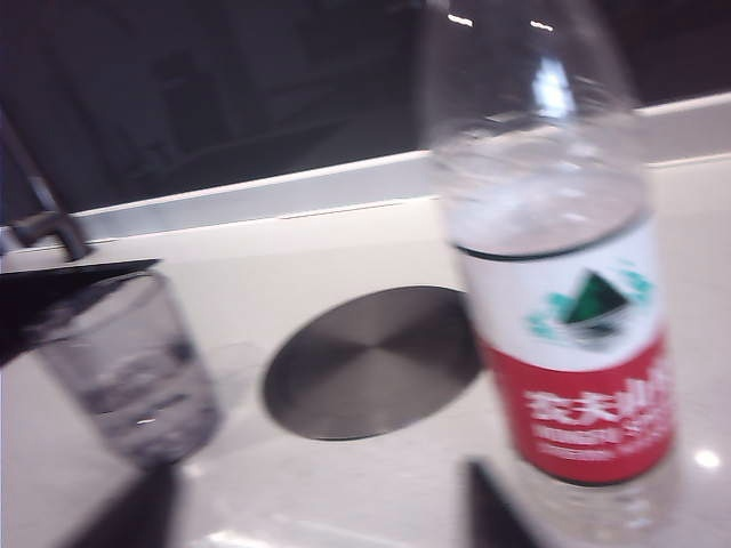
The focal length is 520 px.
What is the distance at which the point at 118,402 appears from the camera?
0.290m

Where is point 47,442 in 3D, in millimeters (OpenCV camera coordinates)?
(-235, 123, 377)

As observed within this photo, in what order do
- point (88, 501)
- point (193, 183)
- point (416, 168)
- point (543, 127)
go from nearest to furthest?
point (543, 127)
point (88, 501)
point (416, 168)
point (193, 183)

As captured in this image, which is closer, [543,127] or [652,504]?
[543,127]

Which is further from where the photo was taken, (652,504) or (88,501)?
(88,501)

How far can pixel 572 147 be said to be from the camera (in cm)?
14.3

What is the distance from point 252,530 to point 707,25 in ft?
1.814

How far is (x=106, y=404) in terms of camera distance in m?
0.289

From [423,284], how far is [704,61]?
345 mm

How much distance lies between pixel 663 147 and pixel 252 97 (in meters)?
0.496

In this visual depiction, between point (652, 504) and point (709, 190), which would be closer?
point (652, 504)

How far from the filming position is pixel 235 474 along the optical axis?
0.293 meters

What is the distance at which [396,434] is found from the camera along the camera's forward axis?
286 millimetres

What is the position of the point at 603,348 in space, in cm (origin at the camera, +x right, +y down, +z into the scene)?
(7.0, 2.3, 15.9)

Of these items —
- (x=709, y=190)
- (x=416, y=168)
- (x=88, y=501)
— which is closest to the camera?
(x=88, y=501)

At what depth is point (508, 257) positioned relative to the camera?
15.3 cm

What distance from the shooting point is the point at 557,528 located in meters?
0.209

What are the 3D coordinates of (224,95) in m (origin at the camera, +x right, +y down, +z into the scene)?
(-0.203, -0.243, 0.716)

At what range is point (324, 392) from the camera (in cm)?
33.8

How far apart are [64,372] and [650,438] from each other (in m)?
0.279

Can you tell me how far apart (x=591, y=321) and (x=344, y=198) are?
1.821 ft

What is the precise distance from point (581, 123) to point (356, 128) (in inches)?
21.37

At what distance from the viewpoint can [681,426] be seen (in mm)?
241
